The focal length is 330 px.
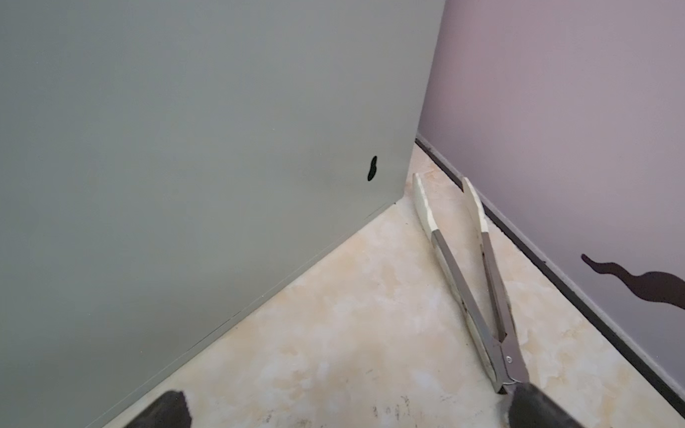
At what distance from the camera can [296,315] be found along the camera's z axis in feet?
0.874

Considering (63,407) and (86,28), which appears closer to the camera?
(86,28)

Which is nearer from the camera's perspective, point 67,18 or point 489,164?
point 67,18

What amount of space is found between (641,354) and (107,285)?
0.437 meters

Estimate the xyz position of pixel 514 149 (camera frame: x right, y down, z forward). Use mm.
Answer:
(219, -76, 421)

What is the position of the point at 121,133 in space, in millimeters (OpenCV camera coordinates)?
(-89, -30, 136)

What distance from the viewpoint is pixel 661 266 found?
0.959 ft

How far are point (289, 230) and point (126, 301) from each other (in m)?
0.110

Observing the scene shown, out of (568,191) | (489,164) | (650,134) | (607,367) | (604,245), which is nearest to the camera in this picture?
(607,367)

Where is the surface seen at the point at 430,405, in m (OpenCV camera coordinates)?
(0.059, 0.120, 0.224)

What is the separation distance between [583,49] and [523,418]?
0.362 metres

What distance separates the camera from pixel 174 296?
0.196 metres

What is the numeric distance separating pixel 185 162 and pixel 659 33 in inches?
14.51

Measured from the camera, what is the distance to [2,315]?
0.439 ft

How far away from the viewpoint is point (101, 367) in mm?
181

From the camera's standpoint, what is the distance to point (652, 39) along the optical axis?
0.893 ft

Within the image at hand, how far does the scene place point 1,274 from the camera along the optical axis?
0.418 ft

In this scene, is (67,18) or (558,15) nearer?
(67,18)

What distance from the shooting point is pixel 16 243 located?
0.415 feet

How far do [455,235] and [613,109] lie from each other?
0.180 metres

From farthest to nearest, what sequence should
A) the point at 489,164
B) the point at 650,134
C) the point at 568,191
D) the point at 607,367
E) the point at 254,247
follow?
the point at 489,164, the point at 568,191, the point at 650,134, the point at 607,367, the point at 254,247

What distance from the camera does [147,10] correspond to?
124 millimetres
